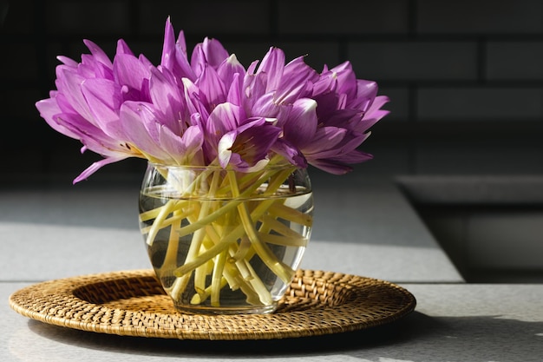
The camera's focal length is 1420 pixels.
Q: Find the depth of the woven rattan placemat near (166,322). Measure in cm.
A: It's about 109 cm away.
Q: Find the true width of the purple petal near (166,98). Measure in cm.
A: That'd be about 2 cm.
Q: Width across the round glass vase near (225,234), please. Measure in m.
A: Looks like 0.13 m.
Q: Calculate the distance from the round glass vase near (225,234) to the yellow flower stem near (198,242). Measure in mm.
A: Close to 23 mm.
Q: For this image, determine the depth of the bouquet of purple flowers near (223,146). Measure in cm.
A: The bouquet of purple flowers near (223,146) sits about 106 cm away.
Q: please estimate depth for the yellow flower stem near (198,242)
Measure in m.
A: Around 1.13 m.
